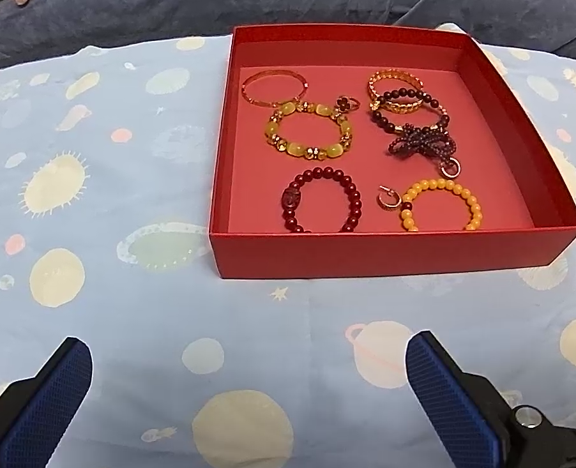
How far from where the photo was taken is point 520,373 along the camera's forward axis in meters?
0.205

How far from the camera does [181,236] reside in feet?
0.846

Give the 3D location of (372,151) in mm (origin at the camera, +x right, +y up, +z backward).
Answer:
(68, 65, -304)

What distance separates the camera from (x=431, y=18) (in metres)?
0.763

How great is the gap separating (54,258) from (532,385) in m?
0.334

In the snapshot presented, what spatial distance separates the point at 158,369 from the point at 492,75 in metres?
0.357

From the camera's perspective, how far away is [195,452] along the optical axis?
18.2 centimetres

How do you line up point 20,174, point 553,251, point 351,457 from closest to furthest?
point 351,457
point 553,251
point 20,174

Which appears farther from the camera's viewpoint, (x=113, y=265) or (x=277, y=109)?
(x=277, y=109)

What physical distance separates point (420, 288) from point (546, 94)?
12.82 inches

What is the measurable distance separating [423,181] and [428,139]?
0.045 m

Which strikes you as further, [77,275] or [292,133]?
[292,133]

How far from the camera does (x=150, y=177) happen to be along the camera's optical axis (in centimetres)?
28.7

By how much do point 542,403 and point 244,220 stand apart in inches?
9.25

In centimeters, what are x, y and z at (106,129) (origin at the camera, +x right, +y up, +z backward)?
(-16.2, 9.5, -32.0)

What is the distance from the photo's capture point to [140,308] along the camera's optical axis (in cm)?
22.9

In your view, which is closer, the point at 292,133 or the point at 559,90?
the point at 292,133

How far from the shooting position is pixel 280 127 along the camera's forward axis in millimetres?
319

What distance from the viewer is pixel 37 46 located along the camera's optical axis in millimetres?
739

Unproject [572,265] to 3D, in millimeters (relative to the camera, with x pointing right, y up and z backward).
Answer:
(220, -26, -244)

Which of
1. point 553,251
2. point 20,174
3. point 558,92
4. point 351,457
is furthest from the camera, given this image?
point 558,92

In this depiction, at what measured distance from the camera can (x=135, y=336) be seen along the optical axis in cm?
21.9

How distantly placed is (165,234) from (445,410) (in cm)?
21.6
